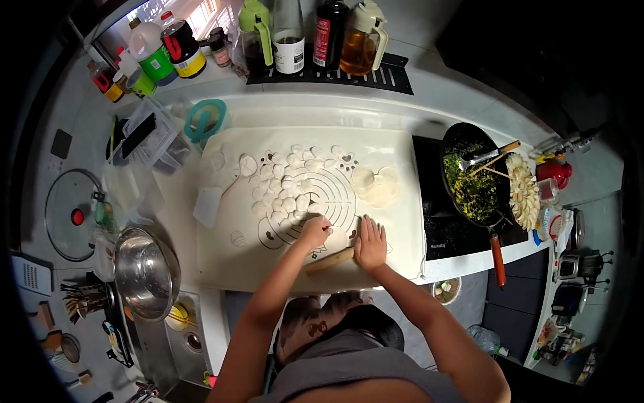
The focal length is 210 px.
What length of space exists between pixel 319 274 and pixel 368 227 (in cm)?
18.9

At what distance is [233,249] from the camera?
0.548 meters

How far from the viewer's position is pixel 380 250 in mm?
534

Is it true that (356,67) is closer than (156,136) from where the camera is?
Yes

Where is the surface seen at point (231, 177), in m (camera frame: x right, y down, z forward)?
(-0.275, -0.078, 0.581)

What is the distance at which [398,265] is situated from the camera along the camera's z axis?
581 mm

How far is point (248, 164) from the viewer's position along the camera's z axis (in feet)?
1.839

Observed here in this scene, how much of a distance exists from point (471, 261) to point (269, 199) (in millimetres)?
763

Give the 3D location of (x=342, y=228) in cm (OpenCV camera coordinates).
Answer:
(5.8, 7.2, 58.9)

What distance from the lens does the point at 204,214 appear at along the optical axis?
55.2 cm

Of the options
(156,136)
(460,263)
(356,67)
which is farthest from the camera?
(460,263)

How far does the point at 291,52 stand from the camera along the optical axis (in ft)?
1.074

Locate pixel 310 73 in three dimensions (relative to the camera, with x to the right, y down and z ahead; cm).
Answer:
(-2.7, -30.2, 41.5)

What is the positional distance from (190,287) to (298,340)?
0.377 metres

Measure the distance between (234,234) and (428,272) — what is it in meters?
0.618

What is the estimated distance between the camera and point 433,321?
0.310 m

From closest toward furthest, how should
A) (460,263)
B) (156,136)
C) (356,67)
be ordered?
(356,67) → (156,136) → (460,263)

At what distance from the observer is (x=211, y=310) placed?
0.508 m

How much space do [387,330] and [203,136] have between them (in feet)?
2.408

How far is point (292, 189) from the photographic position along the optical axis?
22.77 inches

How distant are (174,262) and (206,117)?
0.448 meters

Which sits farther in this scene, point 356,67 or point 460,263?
point 460,263
